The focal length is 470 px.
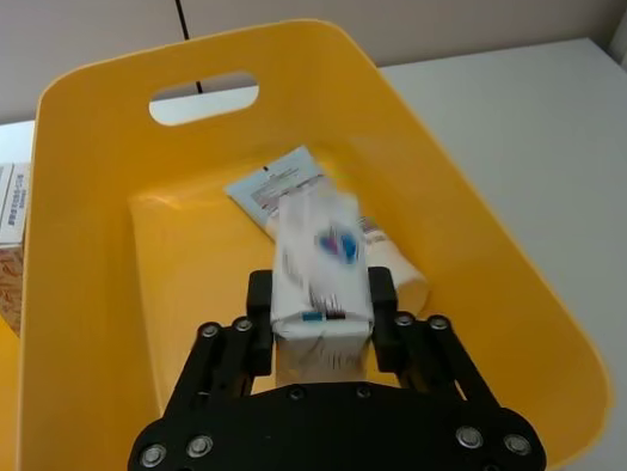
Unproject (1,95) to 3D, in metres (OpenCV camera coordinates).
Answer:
(-0.290, -0.131, 0.424)

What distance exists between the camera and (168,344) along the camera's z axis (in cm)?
29.8

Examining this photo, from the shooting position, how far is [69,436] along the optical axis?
181mm

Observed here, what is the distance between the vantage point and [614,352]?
11.98 inches

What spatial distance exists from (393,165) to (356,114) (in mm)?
51

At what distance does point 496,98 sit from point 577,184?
0.119 meters

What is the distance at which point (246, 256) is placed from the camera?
0.343 metres

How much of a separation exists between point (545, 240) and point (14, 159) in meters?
0.446

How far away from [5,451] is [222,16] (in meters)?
0.363

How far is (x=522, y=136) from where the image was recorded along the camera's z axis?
1.386 ft

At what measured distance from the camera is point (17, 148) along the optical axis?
41.3 centimetres

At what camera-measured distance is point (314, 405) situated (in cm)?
11.8

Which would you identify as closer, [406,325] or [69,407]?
[406,325]

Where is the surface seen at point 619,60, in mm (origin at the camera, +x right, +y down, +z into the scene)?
(314, -180, 486)

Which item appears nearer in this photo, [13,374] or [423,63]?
[13,374]

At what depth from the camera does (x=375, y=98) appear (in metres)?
0.294

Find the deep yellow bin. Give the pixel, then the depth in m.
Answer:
[84,343], 0.223 m

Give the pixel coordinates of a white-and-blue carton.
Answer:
[320, 262]

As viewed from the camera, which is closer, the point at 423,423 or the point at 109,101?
the point at 423,423
